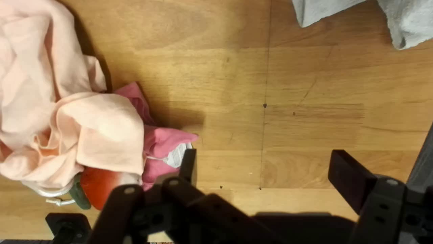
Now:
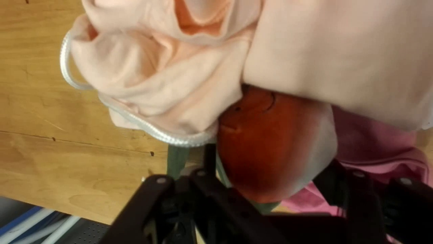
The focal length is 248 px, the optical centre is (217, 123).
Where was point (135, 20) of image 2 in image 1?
[18, 140]
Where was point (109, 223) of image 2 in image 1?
[26, 238]
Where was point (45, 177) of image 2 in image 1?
out of view
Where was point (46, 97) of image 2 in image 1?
out of view
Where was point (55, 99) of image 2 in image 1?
out of view
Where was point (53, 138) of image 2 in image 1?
out of view
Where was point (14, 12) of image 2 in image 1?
out of view
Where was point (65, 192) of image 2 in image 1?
out of view
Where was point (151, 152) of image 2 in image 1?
hidden
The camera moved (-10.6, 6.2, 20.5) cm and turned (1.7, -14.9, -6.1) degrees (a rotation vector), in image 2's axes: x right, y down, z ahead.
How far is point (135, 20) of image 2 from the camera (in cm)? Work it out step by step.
Same point in image 1: (18, 140)
Lens distortion: small
Without the rotation = (18, 140) rotated by (-1.7, 14.9, 6.1) degrees = (106, 129)
Parallax in y = 129 - 20 = 109 px
Pixels from centre = 129 - 123 = 6 px
Depth = (focal length * move down - pixels from centre * move ahead) / parallax = (248 * 6.2 - 6 * 20.5) / 109 = (1537.6 - 123) / 109 = 1414.6 / 109 = 13.0 cm
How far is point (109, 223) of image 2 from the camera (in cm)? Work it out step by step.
Same point in image 1: (26, 238)
Lens distortion: small
Without the rotation = (26, 238) rotated by (-1.7, 14.9, 6.1) degrees = (102, 214)
Parallax in y = 214 - 223 = -9 px, too small to triangulate
Depth: about 38.7 cm
